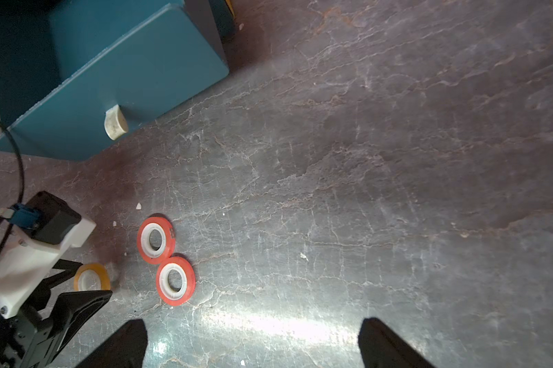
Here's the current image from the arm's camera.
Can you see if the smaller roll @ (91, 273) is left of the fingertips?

yes

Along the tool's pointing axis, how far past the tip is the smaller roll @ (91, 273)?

16.3 centimetres in the pointing direction.

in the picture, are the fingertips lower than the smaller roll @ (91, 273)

Yes.

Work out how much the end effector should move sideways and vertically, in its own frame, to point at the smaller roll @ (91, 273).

Go 20.4 centimetres left and 12.3 centimetres down.

